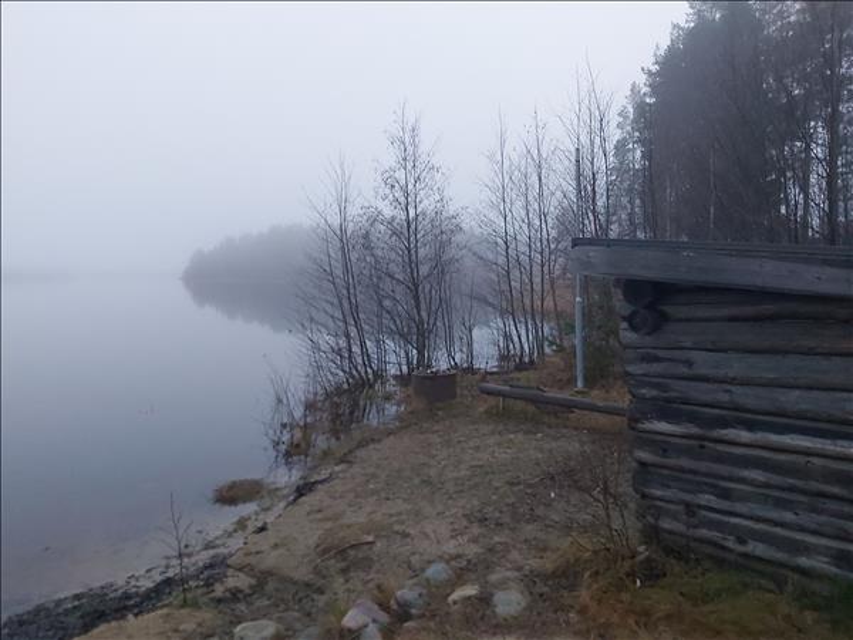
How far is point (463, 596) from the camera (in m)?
5.016
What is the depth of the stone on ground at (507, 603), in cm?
478.1
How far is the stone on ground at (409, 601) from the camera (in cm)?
501.8
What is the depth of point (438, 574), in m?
5.461
